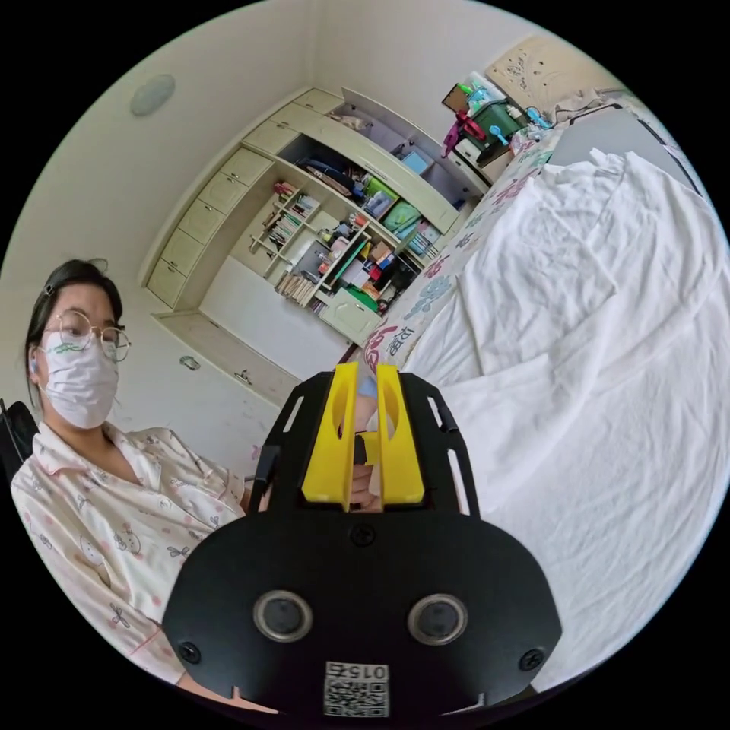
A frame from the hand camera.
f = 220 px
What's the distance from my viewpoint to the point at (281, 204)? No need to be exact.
2.8 m
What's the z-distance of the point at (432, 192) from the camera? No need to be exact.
2.4 m
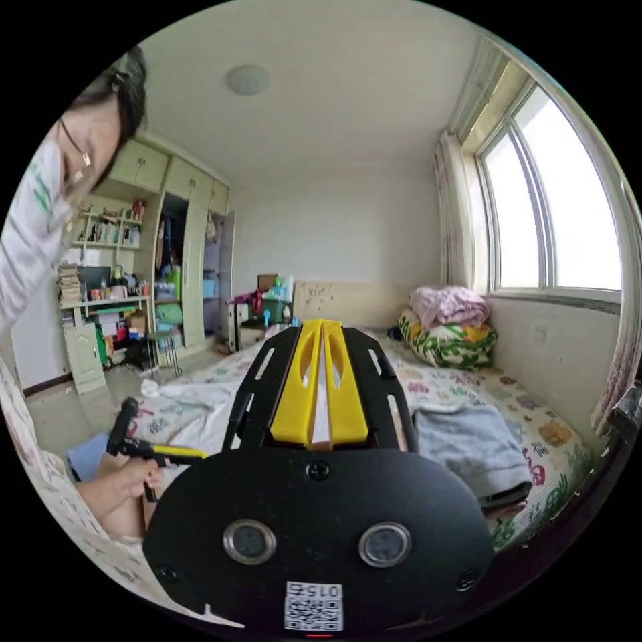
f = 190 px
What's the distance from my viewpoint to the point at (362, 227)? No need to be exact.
3.0 m
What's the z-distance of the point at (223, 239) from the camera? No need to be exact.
3.6 m
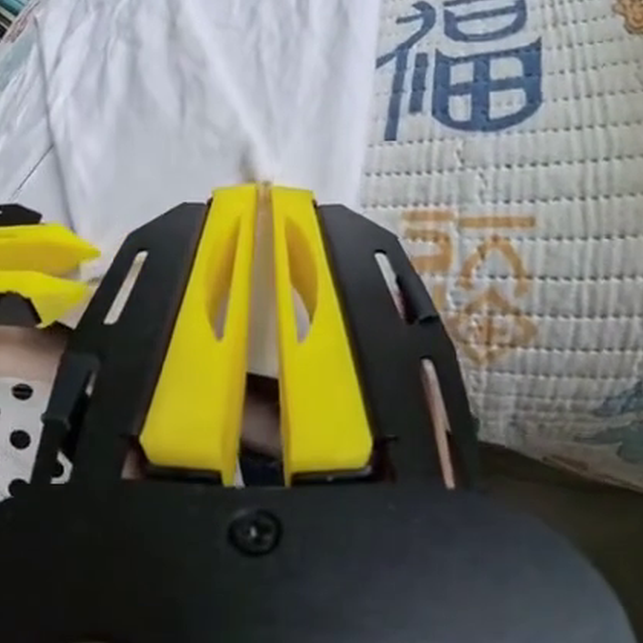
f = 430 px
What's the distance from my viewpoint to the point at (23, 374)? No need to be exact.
0.3 m
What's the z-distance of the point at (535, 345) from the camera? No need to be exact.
0.2 m
